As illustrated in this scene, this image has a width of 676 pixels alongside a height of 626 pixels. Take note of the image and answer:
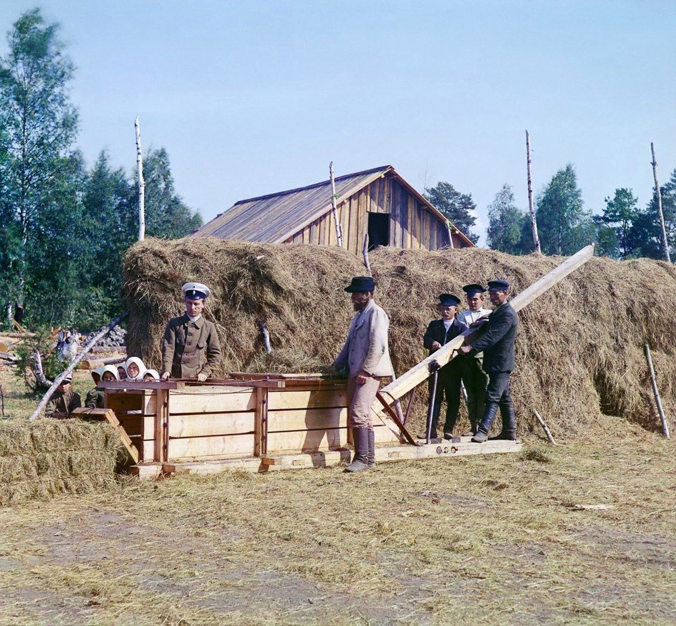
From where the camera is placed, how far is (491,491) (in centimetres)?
685

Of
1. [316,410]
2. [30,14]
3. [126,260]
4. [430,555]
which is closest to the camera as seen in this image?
[430,555]

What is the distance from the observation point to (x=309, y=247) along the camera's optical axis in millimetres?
11391

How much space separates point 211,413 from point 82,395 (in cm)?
769

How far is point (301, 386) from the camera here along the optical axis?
8055 mm

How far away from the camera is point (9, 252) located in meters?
25.3

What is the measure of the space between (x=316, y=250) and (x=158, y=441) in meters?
4.94

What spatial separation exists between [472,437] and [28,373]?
12.2m

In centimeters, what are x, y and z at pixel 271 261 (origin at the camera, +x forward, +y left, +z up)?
(1043, 90, 69)

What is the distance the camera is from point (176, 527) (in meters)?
5.43

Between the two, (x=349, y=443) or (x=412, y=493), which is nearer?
(x=412, y=493)

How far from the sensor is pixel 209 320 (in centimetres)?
1043

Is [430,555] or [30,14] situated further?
[30,14]

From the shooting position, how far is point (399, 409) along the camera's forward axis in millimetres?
10328

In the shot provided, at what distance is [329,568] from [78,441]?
2.95m

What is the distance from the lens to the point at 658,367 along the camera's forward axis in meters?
12.1

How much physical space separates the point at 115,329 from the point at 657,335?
18.0m

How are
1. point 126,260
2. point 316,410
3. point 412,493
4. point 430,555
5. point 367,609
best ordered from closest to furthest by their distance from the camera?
point 367,609, point 430,555, point 412,493, point 316,410, point 126,260

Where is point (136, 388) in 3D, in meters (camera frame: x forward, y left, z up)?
(7.03, 1.83, -0.68)

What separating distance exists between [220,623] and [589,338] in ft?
30.0

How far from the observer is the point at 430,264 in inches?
460

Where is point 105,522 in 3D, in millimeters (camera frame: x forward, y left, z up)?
(5594, 1683, -1512)

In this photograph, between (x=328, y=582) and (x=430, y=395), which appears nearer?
(x=328, y=582)
